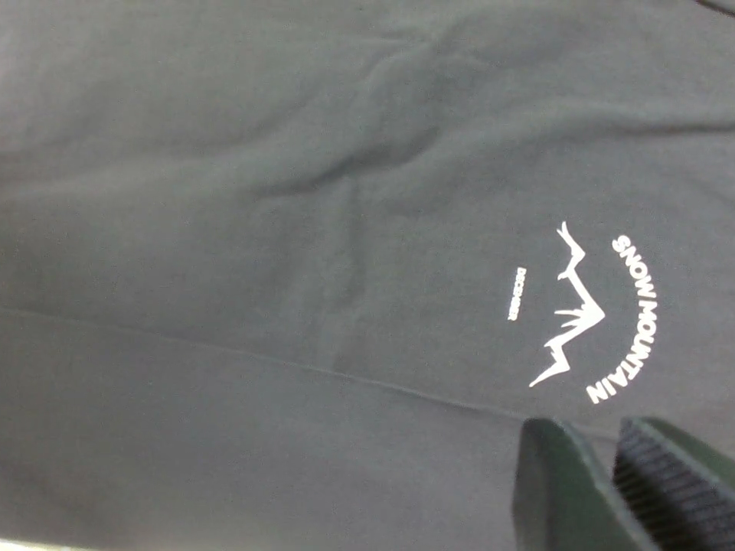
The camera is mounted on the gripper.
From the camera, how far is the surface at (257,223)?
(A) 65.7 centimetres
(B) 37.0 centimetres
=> B
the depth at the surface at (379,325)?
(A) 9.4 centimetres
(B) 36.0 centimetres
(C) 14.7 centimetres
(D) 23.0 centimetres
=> B
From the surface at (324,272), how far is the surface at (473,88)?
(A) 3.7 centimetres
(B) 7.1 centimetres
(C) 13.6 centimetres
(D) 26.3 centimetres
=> C
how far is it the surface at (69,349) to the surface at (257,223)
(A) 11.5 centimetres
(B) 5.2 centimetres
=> A
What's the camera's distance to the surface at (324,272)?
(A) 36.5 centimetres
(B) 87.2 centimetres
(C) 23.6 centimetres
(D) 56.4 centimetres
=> A
